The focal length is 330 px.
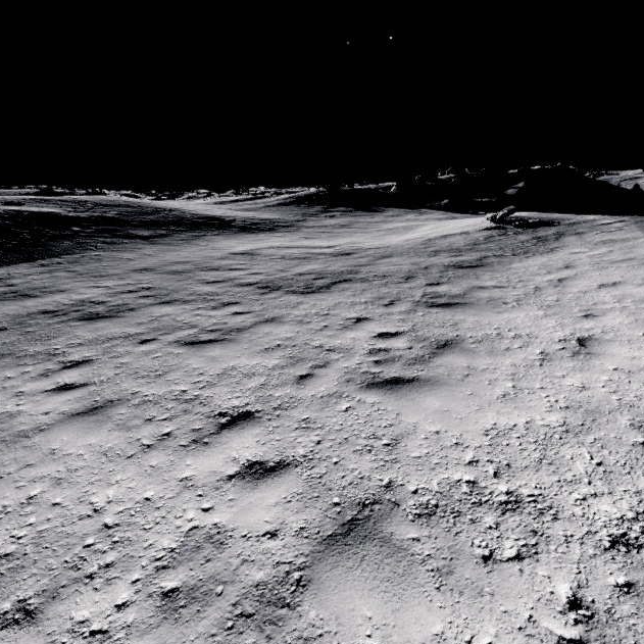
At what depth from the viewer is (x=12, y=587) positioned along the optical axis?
2436 mm

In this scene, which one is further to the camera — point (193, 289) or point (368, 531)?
point (193, 289)

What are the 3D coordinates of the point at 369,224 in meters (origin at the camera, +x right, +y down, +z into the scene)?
(4.04, -8.28, 27.64)

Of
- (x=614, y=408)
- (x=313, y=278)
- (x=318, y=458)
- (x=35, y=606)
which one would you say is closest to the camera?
(x=35, y=606)

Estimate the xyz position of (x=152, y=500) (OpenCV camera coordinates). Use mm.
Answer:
(-1629, 1716, 3128)

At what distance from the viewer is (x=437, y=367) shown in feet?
17.4

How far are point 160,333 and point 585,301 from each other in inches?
383

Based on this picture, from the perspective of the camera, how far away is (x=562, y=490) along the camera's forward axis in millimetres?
2880

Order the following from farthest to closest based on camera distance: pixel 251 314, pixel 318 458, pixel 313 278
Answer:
pixel 313 278, pixel 251 314, pixel 318 458

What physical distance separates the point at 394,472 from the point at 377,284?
789 cm

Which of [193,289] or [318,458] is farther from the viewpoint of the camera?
[193,289]

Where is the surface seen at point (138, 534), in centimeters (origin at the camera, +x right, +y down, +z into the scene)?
(-158, 182, 279)

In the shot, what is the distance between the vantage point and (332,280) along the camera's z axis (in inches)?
457

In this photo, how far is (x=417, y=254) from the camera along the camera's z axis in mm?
14537

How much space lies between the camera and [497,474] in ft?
10.3

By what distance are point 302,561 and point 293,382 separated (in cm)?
283

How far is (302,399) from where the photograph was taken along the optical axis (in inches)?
184

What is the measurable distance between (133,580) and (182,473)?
3.53 ft

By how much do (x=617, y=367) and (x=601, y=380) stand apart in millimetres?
486

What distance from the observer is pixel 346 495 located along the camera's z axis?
3.04 metres

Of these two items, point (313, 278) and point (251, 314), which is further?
point (313, 278)

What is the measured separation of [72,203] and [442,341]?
109 feet

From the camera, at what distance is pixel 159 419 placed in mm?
4404
